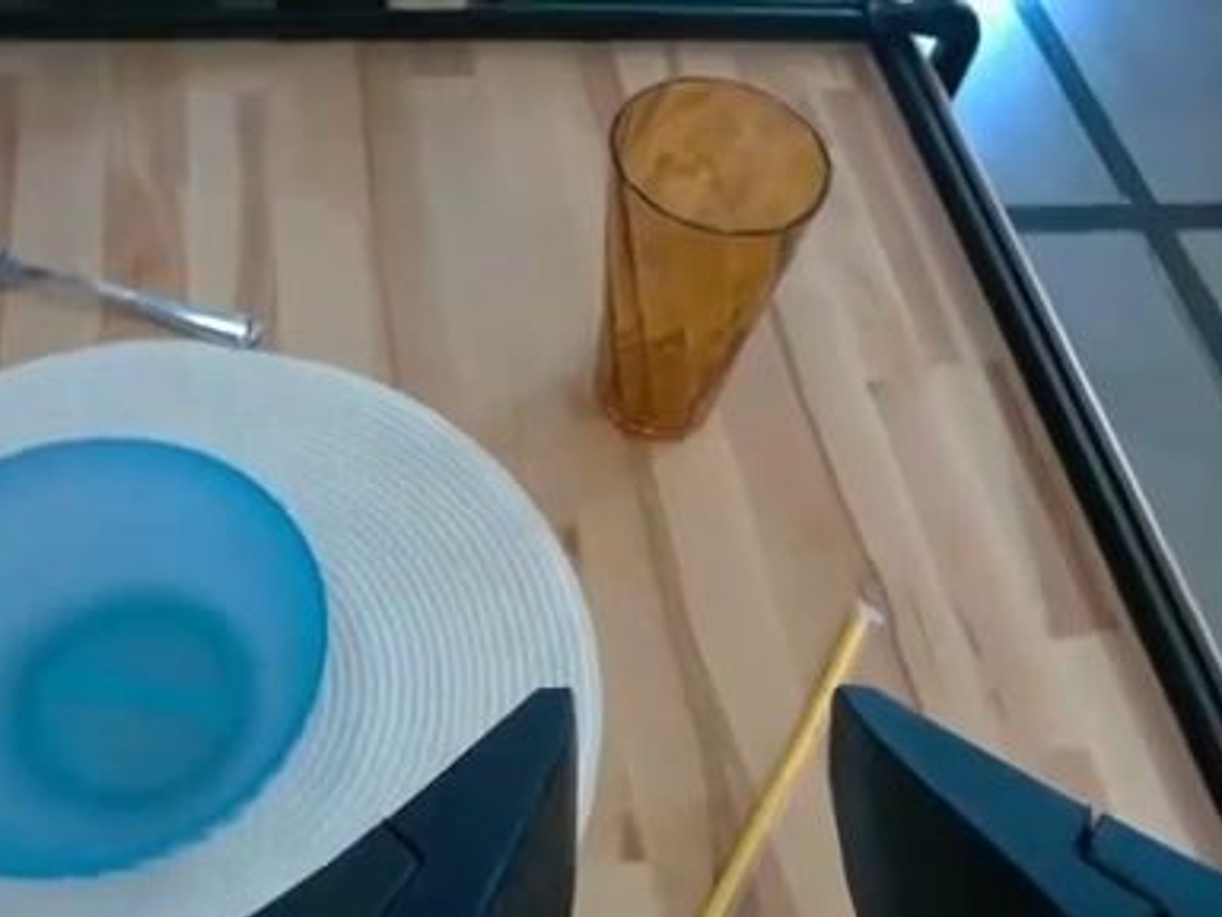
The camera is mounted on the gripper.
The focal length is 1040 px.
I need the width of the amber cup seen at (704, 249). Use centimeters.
7.7 cm

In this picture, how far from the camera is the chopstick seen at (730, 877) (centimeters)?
43.5 cm

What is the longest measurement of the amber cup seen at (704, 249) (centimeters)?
14.7 cm

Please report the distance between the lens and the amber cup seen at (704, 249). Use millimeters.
405 mm

